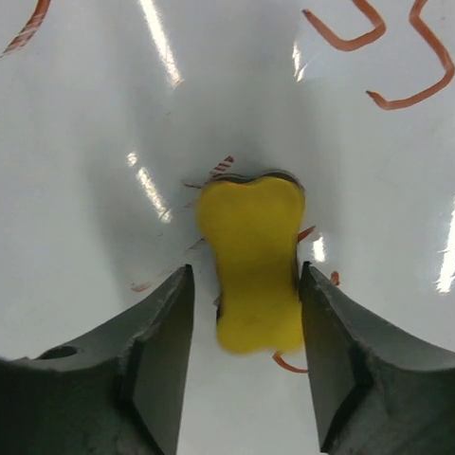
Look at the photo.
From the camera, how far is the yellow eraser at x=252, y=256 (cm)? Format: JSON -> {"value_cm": 13.6}
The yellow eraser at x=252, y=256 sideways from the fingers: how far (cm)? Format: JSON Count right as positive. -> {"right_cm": 0.2}
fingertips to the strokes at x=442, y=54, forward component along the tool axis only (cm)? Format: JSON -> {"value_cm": 4.9}
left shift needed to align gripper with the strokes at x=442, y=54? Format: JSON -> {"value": false}
